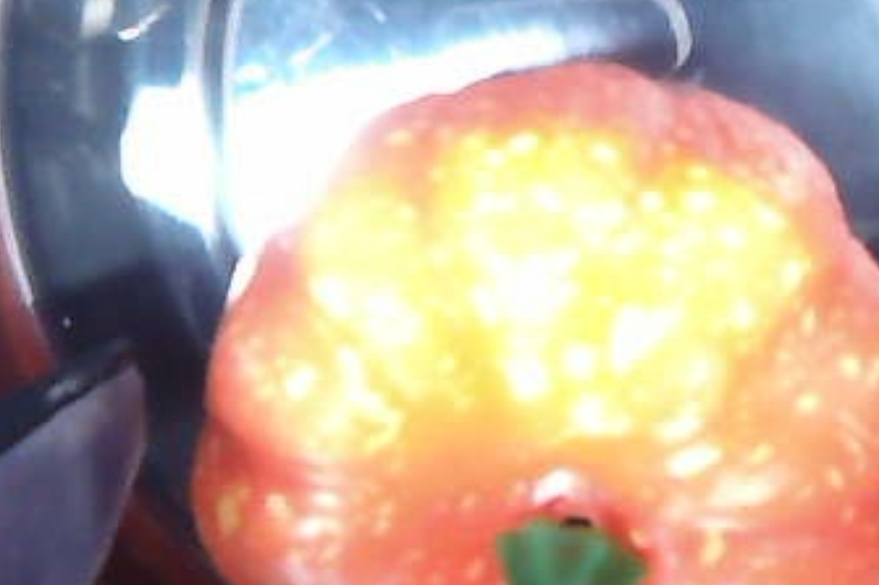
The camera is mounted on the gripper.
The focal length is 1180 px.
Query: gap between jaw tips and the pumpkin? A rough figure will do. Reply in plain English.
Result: From the fingertips, the distance to the pumpkin comes to 33 millimeters.
